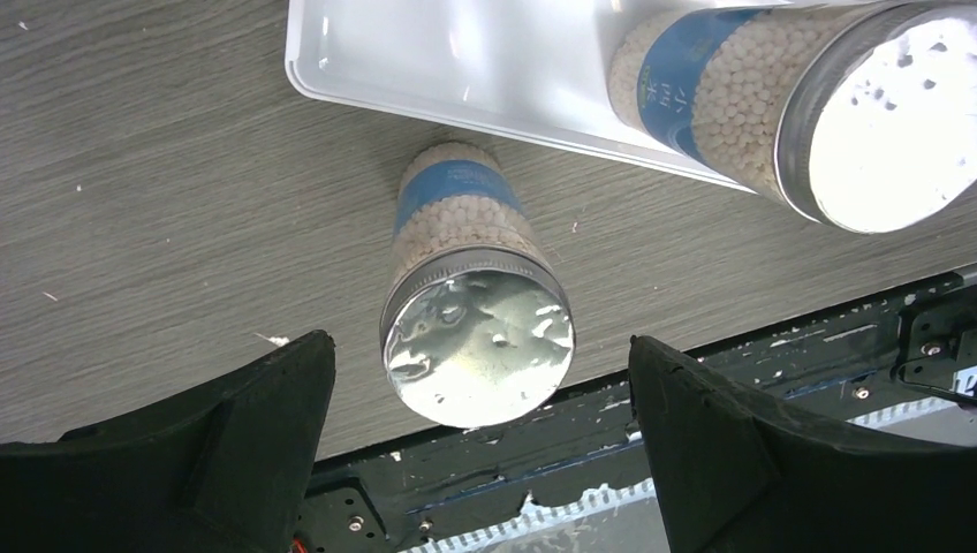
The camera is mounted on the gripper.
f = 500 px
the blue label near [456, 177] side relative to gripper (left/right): left
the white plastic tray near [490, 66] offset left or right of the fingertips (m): right 0.003
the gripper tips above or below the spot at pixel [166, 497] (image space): above
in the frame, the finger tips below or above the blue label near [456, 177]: below
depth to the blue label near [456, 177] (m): 0.200
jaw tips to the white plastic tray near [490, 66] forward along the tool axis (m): 0.156
